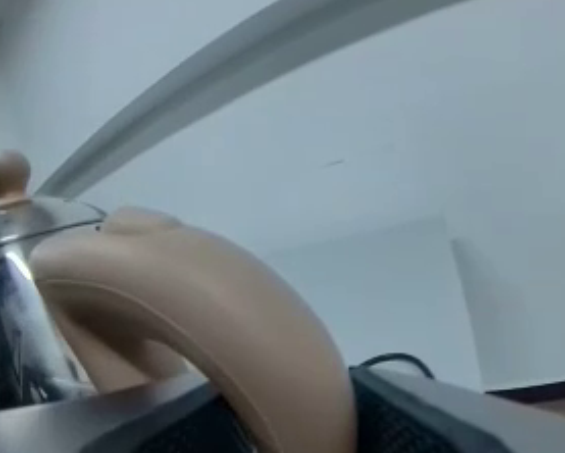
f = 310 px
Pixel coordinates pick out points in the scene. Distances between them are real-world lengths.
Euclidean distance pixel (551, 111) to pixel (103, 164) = 1807 mm.
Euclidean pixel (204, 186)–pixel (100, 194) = 757 mm.
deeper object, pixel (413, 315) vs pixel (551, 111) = Pixel (551, 111).
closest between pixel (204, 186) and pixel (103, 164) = Pixel (204, 186).
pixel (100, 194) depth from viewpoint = 1509 mm.
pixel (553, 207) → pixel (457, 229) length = 268 mm.
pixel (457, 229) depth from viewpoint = 776 mm.
